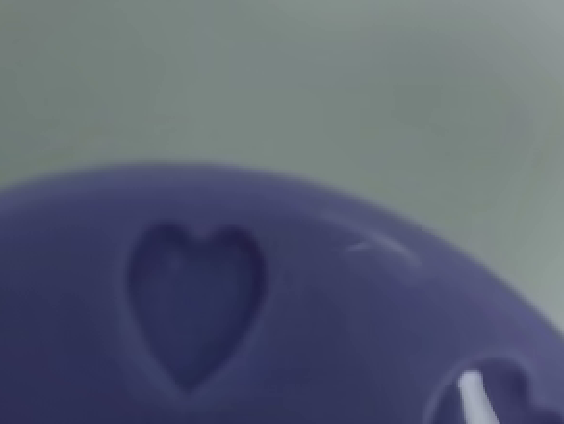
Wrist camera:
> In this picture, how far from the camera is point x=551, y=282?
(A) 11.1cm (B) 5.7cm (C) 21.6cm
C
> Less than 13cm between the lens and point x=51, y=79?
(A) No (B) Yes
A
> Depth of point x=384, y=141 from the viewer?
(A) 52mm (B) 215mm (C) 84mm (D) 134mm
B
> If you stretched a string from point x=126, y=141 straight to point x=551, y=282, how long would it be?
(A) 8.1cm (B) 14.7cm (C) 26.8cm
A
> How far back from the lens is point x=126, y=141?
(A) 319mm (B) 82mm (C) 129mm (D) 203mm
D
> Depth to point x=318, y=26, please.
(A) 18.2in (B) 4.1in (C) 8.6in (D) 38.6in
C
